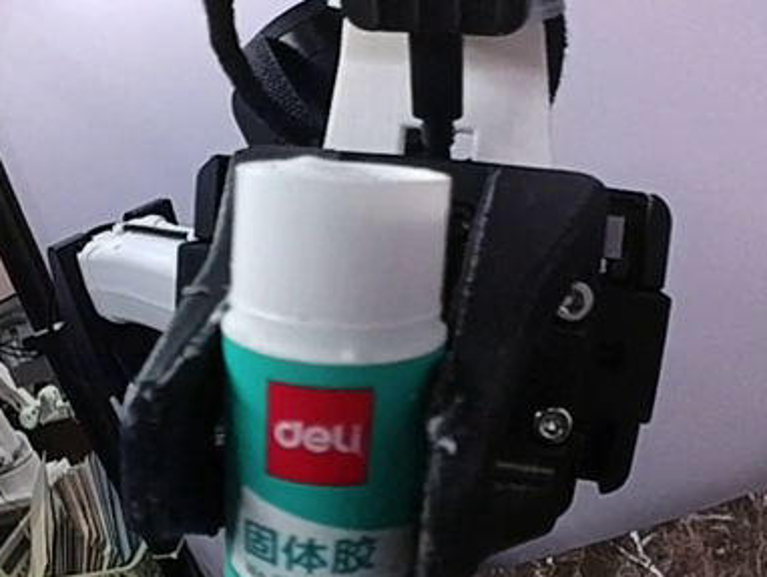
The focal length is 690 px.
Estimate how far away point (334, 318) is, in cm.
6.1
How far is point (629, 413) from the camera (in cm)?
13.2
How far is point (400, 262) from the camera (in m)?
0.061
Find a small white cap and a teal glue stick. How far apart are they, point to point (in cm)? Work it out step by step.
Small white cap: pixel (340, 240), depth ≈ 5.9 cm
Teal glue stick: pixel (330, 326), depth ≈ 6.1 cm
Difference across the image ≈ 0.8 cm
Depth difference = 6.1 - 5.9 = 0.2 cm
Distance = √(difference across the image² + depth difference²) = √(0.8² + 0.2²) = 0.8 cm
